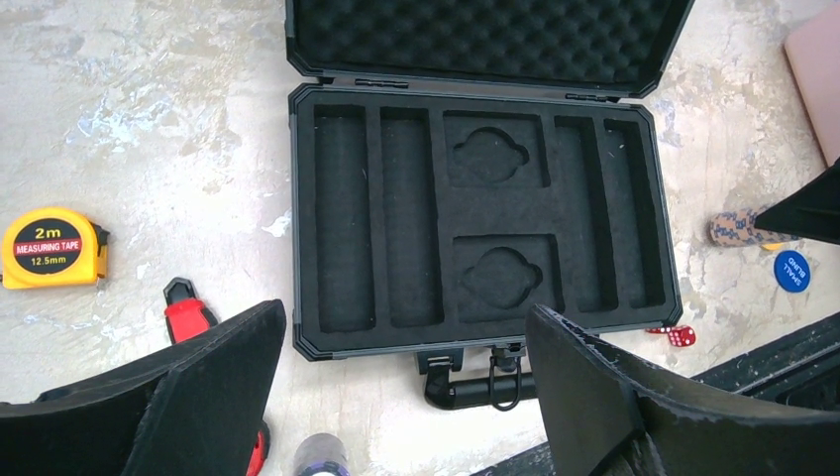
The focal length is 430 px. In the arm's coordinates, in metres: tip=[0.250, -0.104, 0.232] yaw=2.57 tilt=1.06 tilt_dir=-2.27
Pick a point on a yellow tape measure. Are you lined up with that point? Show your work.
Yellow tape measure: pixel (53, 250)
Spot straight below the gripper: (360, 321)
Offset right in the image ≈ -0.215 m
Offset up in the image ≈ 0.047 m
Image right, in the arm's axes = (cos(yaw), sin(yaw)) = (cos(2.57), sin(2.57)) = (-0.841, 0.541)
Image up, in the arm's axes = (-sin(yaw), cos(yaw)) = (-0.541, -0.841)
Move = offset right · image right + offset up · image up = -0.215 · (-0.841, 0.541) + 0.047 · (-0.541, -0.841) = (0.155, -0.156) m
Goal = tip + move = (0.250, -0.104) + (0.155, -0.156) = (0.405, -0.260) m
Distance to move = √(0.155² + (-0.156)²) = 0.220 m
Lined up (within 0.02 m)? 0.220 ≥ 0.02, so no
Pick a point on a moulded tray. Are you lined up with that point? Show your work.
Moulded tray: pixel (479, 202)
Spot straight below the gripper: (360, 321)
Offset right in the image ≈ 0.092 m
Offset up in the image ≈ 0.096 m
Image right, in the arm's axes = (cos(yaw), sin(yaw)) = (cos(2.57), sin(2.57)) = (-0.841, 0.541)
Image up, in the arm's axes = (-sin(yaw), cos(yaw)) = (-0.541, -0.841)
Move = offset right · image right + offset up · image up = 0.092 · (-0.841, 0.541) + 0.096 · (-0.541, -0.841) = (-0.129, -0.031) m
Goal = tip + move = (0.250, -0.104) + (-0.129, -0.031) = (0.121, -0.135) m
Distance to move = √((-0.129)² + (-0.031)²) = 0.133 m
Lined up (within 0.02 m)? 0.133 ≥ 0.02, so no
